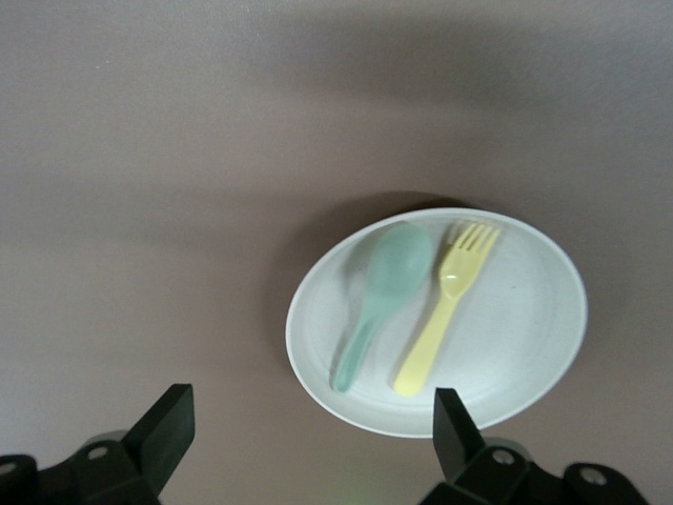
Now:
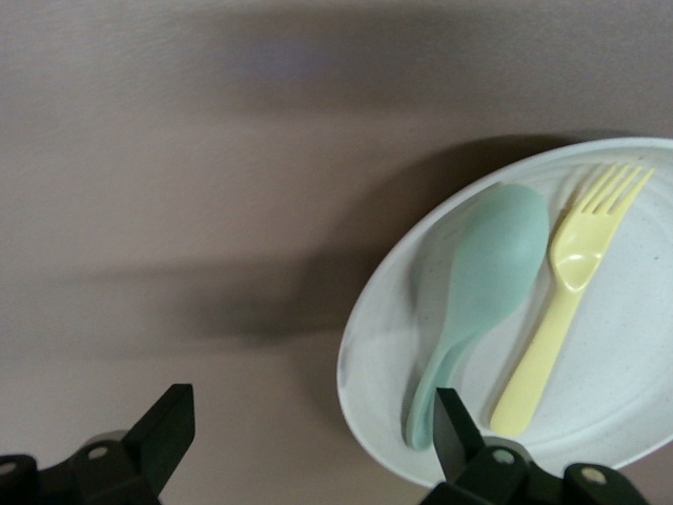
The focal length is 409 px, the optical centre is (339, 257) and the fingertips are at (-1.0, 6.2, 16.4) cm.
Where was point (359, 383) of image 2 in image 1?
[302, 337]
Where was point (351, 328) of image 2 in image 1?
[298, 297]
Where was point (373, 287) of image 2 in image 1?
[316, 272]
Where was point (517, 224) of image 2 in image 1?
[415, 248]
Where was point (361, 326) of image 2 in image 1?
[305, 296]
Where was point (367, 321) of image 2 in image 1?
[310, 293]
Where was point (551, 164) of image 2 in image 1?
[439, 215]
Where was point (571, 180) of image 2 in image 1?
[454, 227]
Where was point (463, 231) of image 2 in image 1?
[379, 246]
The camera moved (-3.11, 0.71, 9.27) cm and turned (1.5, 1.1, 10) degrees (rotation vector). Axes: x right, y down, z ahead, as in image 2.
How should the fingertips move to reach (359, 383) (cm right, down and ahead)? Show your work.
In image 1: (302, 337)
Lens distortion: small
Without the rotation = (302, 337) rotated by (-1.5, -1.1, -10) degrees = (309, 354)
Disparity in x = 309 - 359 = -50 px
Pixels from centre = 309 - 339 = -30 px
Depth = (focal length * move right - pixels from centre * move ahead) / disparity = (409 * (-3.11) - (-30) * 9.27) / (-50) = (-1271.99 - (-278.1)) / (-50) = -993.89 / (-50) = 19.9 cm
Right of the camera = (x - centre x) * depth / focal length = (359 - 339) * 19.9 / 409 = 1.0 cm
Down from the camera = (y - centre y) * depth / focal length = (383 - 257) * 19.9 / 409 = 6.1 cm
Offset = (right, down, depth) - fingertips = (1.0, 6.1, 19.9) - (-1.0, 6.2, 16.4) = (2.0, -0.1, 3.5) cm
Between the fingers? no
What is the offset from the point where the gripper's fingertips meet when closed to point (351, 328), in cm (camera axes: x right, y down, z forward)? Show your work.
In image 1: (298, 297)
Lens distortion: small
Without the rotation = (298, 297) rotated by (-1.5, -1.1, -10) degrees = (299, 315)
Disparity in x = 299 - 351 = -52 px
Pixels from centre = 299 - 339 = -40 px
Depth = (focal length * move right - pixels from centre * move ahead) / disparity = (409 * (-3.11) - (-40) * 9.27) / (-52) = (-1271.99 - (-370.8)) / (-52) = -901.19 / (-52) = 17.3 cm
Right of the camera = (x - centre x) * depth / focal length = (351 - 339) * 17.3 / 409 = 0.5 cm
Down from the camera = (y - centre y) * depth / focal length = (328 - 257) * 17.3 / 409 = 3.0 cm
Offset = (right, down, depth) - fingertips = (0.5, 3.0, 17.3) - (-1.0, 6.2, 16.4) = (1.5, -3.2, 0.9) cm
Between the fingers? no
